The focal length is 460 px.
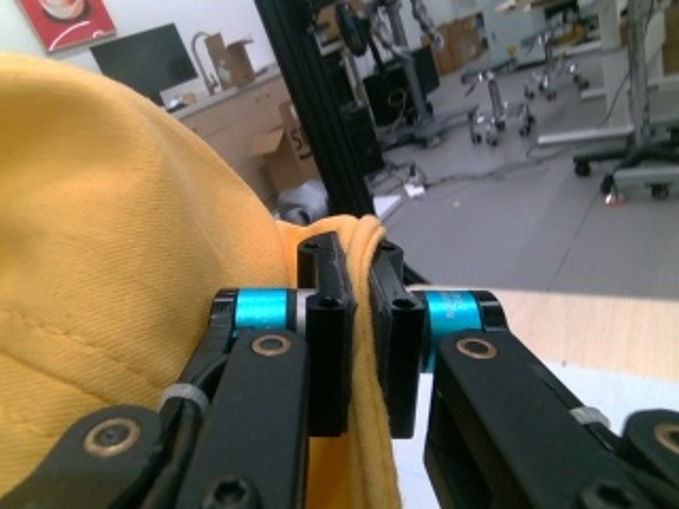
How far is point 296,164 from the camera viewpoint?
278.3cm

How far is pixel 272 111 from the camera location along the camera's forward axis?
3096 mm

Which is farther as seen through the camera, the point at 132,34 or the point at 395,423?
the point at 132,34

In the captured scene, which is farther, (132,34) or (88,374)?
(132,34)

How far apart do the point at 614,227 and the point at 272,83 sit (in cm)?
226.6

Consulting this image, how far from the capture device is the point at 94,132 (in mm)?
94

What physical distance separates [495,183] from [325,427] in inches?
94.51

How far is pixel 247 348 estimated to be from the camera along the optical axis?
0.071 m

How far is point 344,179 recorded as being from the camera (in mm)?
1199

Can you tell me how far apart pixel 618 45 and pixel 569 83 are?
1377 mm

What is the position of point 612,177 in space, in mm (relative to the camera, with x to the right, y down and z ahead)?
(1025, -292, 1819)

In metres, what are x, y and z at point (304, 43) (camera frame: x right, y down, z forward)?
(-0.084, -0.499, 1.081)

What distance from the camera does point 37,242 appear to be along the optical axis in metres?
0.084

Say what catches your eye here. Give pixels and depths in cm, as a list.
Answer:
- hat [43, 264]: 8.2 cm

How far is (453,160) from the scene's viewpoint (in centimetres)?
285.5

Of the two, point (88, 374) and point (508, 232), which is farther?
point (508, 232)

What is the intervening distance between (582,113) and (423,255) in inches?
62.13

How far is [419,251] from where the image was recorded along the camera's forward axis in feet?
6.523
